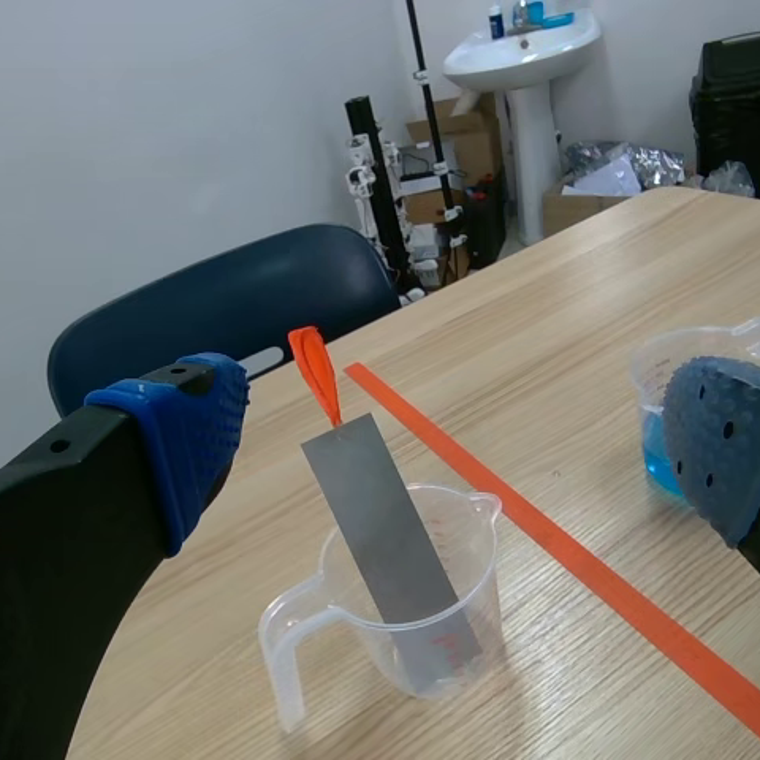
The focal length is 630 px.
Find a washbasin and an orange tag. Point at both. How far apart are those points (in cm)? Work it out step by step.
Washbasin: at (483, 64), depth ≈ 216.3 cm
Orange tag: at (312, 357), depth ≈ 34.8 cm
Gap in the image plane ≈ 118.0 cm
Depth gap = 216.3 − 34.8 = 181.5 cm
Distance = √(gap in the image plane² + depth gap²) = √(118.0² + 181.5²) = 216.5 cm
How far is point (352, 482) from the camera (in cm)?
34.3
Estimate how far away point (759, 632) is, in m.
0.331
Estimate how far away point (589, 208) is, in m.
2.289
